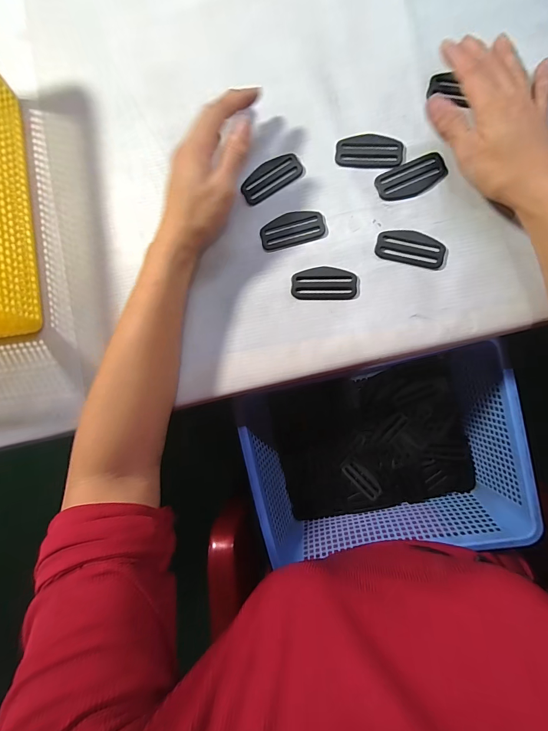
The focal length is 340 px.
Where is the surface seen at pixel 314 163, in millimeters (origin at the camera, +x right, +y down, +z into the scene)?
(38, -188, 320)

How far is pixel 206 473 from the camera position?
0.734 m

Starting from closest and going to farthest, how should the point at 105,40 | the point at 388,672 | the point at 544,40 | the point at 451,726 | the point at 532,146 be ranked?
the point at 451,726 < the point at 388,672 < the point at 532,146 < the point at 544,40 < the point at 105,40

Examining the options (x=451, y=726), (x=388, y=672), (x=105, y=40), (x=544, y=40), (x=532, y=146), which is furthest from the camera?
(x=105, y=40)

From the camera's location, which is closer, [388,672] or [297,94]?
[388,672]

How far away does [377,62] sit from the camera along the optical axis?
31.7 centimetres

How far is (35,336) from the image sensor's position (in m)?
0.358

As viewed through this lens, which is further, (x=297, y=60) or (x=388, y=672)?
(x=297, y=60)

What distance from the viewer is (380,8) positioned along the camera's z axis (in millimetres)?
316

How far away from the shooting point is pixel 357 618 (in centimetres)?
20.2

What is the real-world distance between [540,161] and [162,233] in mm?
287

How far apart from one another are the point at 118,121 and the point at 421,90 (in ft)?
0.966

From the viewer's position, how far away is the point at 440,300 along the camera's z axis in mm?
306

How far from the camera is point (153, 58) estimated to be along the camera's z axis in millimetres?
347

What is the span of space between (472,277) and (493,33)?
21.5cm

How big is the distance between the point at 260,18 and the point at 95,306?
324 mm

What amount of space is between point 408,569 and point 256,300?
0.248 meters

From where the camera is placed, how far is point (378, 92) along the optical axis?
0.317m

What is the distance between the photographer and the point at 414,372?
1.484 feet

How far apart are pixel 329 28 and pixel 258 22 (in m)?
0.070

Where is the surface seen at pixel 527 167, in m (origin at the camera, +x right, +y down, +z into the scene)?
(0.181, -0.141, 0.246)

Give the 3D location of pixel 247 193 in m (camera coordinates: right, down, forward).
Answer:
(-0.025, -0.163, 0.328)

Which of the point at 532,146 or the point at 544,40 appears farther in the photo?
the point at 544,40
